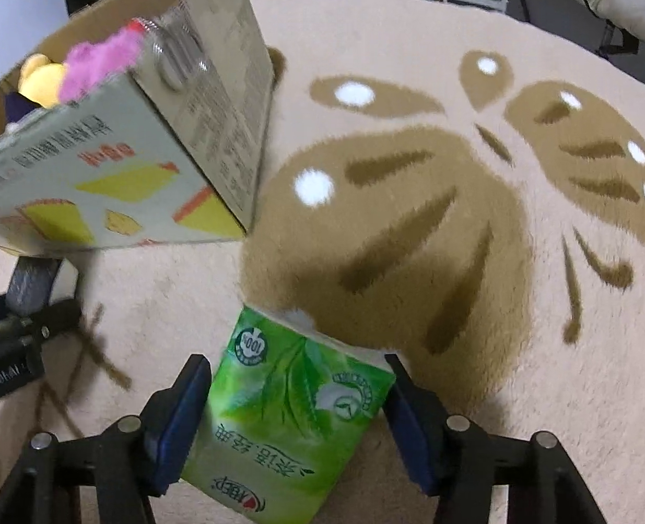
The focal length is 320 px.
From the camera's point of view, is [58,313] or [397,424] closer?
[397,424]

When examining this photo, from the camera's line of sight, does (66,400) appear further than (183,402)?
Yes

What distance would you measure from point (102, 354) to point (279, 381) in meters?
0.110

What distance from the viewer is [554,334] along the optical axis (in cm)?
10.8

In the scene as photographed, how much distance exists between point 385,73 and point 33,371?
250mm

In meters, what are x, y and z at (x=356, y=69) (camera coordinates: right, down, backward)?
(0.026, -0.130, -0.190)

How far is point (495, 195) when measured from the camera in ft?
0.453

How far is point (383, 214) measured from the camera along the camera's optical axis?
0.464 feet

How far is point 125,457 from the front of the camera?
0.051 metres

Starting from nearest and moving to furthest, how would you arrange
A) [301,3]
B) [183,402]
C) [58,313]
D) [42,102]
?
[183,402] → [58,313] → [42,102] → [301,3]

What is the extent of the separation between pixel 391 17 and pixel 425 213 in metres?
0.229

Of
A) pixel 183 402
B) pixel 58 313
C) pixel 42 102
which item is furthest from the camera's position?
pixel 42 102

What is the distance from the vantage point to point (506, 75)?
6.96 inches

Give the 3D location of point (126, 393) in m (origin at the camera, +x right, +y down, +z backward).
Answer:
(-0.090, 0.061, -0.120)

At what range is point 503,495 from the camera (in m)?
0.082

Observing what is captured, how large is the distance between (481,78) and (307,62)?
0.124 metres

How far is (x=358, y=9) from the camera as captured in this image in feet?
0.821

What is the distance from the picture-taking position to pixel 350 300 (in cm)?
12.8

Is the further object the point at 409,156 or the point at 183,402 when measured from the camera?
the point at 409,156

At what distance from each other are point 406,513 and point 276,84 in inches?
9.62

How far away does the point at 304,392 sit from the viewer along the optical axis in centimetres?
8.1

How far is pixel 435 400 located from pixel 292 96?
185mm

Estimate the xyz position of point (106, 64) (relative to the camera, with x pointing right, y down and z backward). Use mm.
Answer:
(-92, -89, -98)
